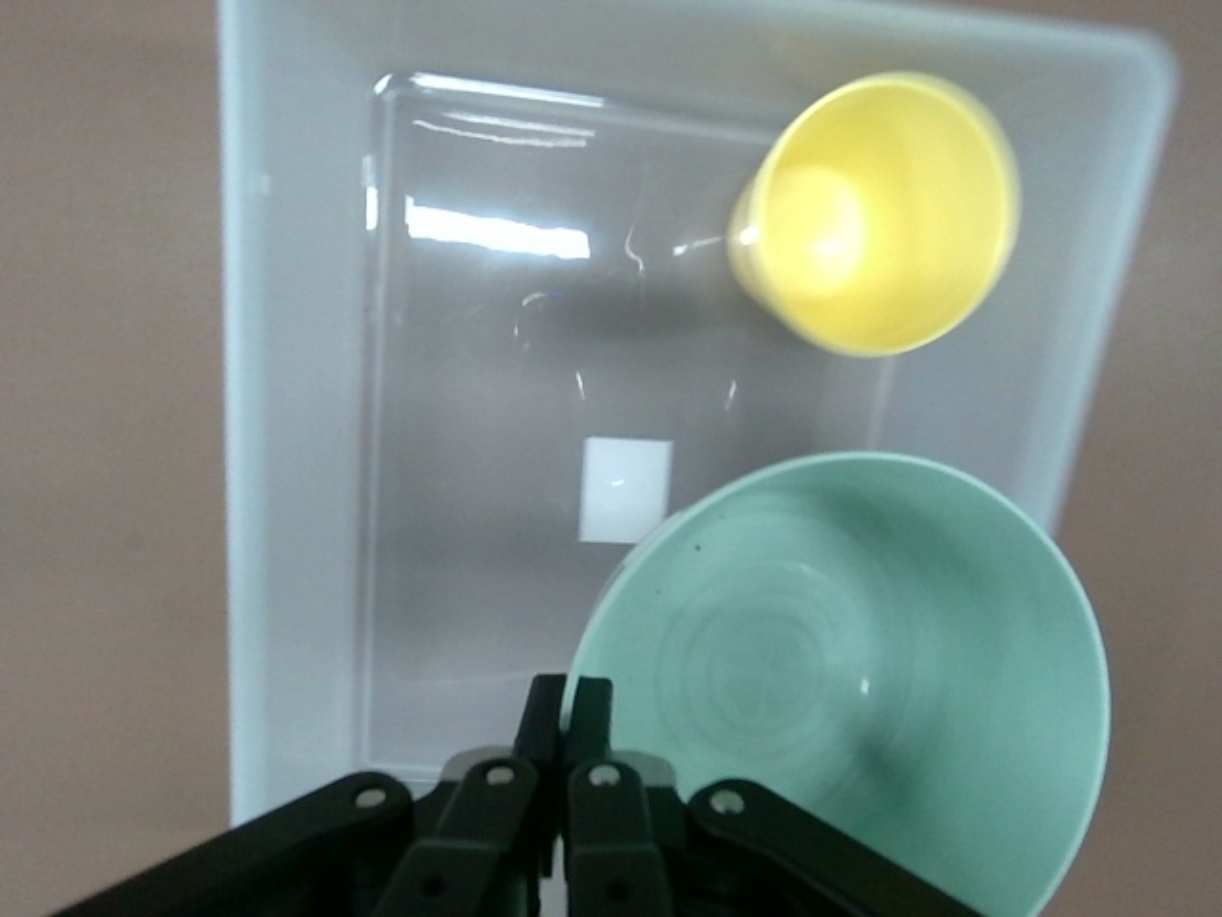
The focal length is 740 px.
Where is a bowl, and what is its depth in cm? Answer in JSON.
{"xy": [869, 679], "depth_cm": 20.7}
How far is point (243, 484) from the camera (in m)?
0.232
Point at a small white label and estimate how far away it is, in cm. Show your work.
Location: (625, 490)
Opposite edges: (622, 543), (628, 440)
Apparent span = √((628 - 622)² + (543 - 440)²) = 103 px
Real span ≈ 4.5 cm
Depth = focal length · real span / apparent span = 740 · 4.5 / 103 = 32.3 cm
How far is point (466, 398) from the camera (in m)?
0.304
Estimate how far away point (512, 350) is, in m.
0.300
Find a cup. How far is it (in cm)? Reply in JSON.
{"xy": [879, 209], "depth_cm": 28.0}
